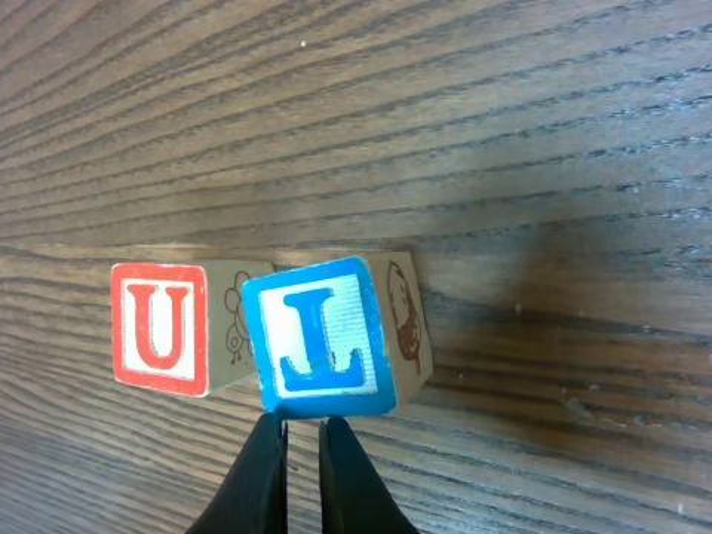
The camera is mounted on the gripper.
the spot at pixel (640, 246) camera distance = 0.102m
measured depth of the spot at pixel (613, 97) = 0.102m
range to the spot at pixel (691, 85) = 0.098m
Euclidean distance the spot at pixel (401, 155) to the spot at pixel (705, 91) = 0.060m
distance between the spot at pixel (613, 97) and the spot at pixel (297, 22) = 0.079m
